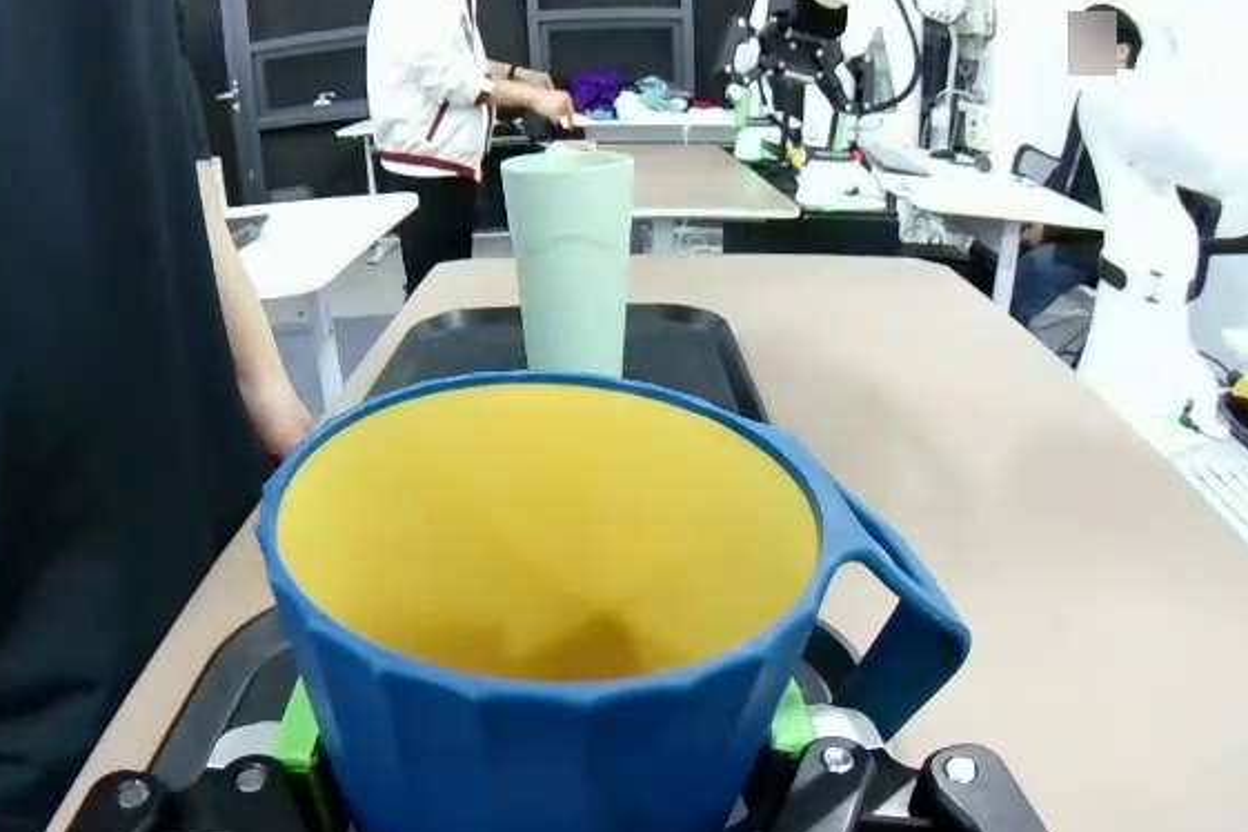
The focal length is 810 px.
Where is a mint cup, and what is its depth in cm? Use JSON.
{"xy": [568, 196], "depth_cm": 48.3}
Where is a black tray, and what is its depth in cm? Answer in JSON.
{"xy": [681, 350], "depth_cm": 61.8}
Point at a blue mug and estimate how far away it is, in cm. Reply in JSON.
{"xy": [548, 583], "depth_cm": 14.4}
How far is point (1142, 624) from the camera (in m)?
0.301
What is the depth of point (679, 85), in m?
4.758
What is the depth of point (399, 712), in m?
0.077
